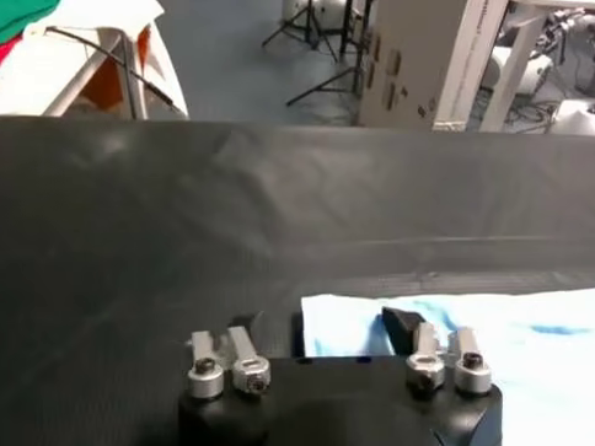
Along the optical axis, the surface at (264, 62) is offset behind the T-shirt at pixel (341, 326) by 2.464 m.
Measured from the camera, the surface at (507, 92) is 1.346 m away.
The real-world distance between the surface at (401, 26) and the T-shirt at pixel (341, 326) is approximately 1.372 m.
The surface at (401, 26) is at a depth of 1.358 m.
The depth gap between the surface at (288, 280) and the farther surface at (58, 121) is 0.120 m.
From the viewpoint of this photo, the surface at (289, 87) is 2.430 m away.
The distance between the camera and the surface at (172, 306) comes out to 0.235 m.
